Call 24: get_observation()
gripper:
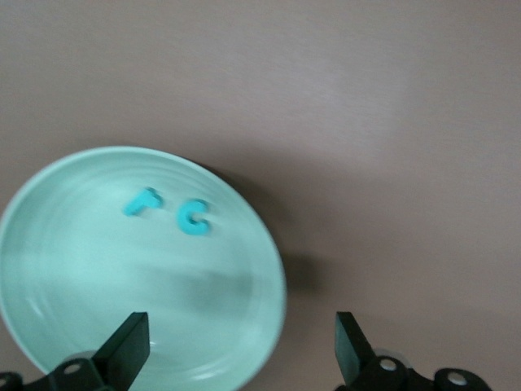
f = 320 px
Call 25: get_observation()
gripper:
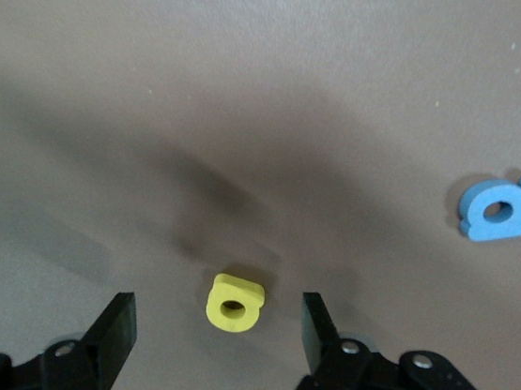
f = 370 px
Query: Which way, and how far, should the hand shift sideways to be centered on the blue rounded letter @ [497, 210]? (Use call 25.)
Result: The lateral offset of the blue rounded letter @ [497, 210] from the gripper fingertips is 115 millimetres to the right.
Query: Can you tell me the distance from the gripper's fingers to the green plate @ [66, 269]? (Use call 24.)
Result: The Euclidean distance from the gripper fingertips to the green plate @ [66, 269] is 153 millimetres.
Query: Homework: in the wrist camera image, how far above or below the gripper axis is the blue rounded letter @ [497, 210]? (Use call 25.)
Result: In the gripper frame, the vertical correction needed to align with the blue rounded letter @ [497, 210] is 47 millimetres up.
